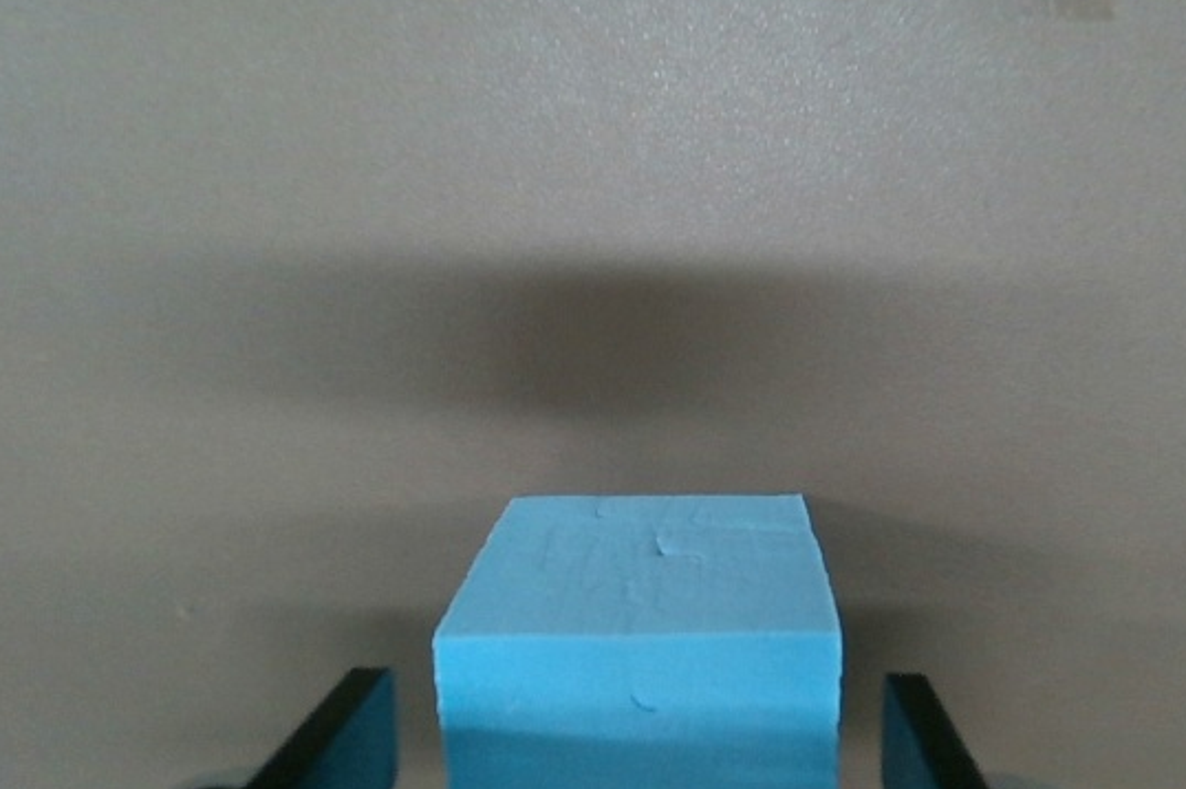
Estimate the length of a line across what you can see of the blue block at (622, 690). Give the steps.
Real size ≈ 5.9 cm
Opposite edges: (435, 690), (841, 690)
Size in the image = 841 - 435 = 406 px
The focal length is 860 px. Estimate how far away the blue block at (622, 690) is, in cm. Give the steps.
Distance = focal length * real size / size in the image = 860 * 5.9 / 406 = 12.5 cm
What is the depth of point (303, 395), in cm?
17.3
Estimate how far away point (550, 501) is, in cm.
17.7
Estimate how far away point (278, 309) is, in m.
0.169
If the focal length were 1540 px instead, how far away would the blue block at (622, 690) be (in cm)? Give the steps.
Distance = focal length * real size / size in the image = 1540 * 5.9 / 406 = 22.4 cm
